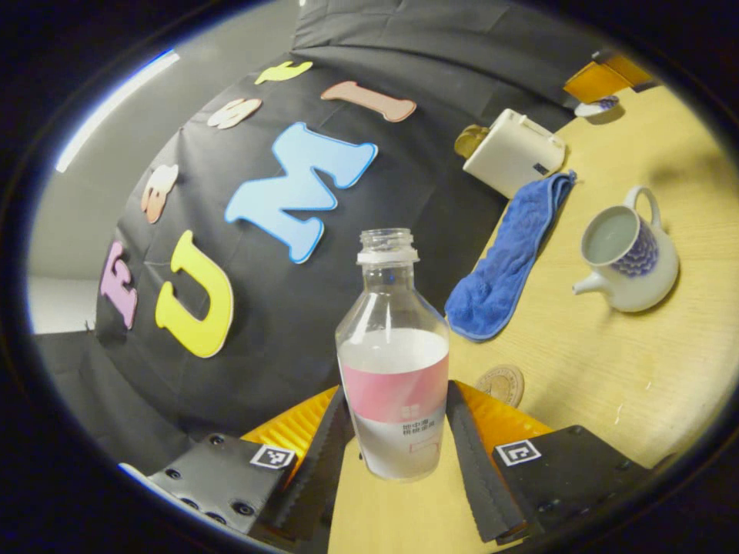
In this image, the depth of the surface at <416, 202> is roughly 52.8 cm.
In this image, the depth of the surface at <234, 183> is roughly 51.9 cm.
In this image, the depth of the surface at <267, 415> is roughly 57.1 cm.
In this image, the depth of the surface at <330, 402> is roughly 11.8 cm.
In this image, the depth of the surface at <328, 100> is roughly 48.6 cm.
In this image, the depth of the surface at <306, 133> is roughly 50.8 cm.
